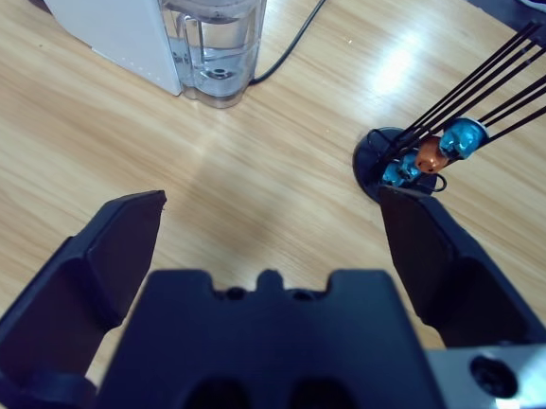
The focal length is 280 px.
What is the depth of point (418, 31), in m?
0.427
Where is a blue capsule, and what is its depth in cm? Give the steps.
Pixel: (465, 136)
Endpoints: (449, 126), (474, 150)
Size in pixels = sqrt((474 - 449)^2 + (150 - 126)^2) = 35 px
True size ≈ 2.7 cm
Distance from the camera = focal length * true size / size in pixels = 280 * 2.7 / 35 = 21.6 cm
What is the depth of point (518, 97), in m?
0.233
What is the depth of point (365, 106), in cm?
38.3
